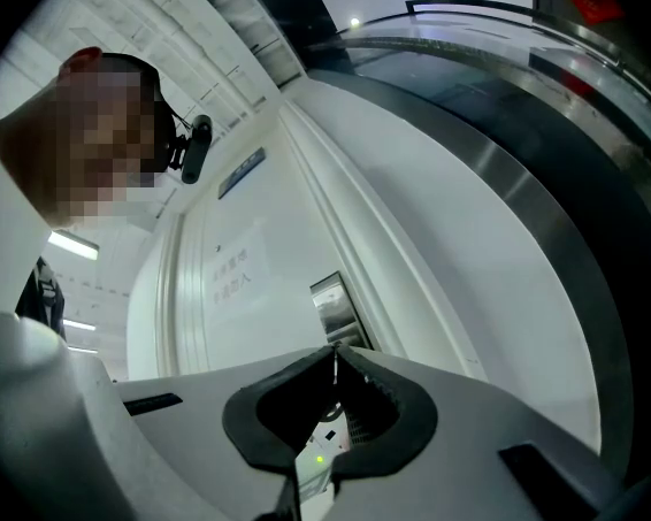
The surface at x=222, y=145 is farther from the camera than the surface at x=418, y=334 by 693 mm.
From where the picture was taken, the surface at x=398, y=293 is about 226 mm away.
Depth-wise, of the surface at x=453, y=128 and the surface at x=320, y=171, the nearer is the surface at x=453, y=128.
The camera sees the surface at x=288, y=228 at a depth of 418 mm.
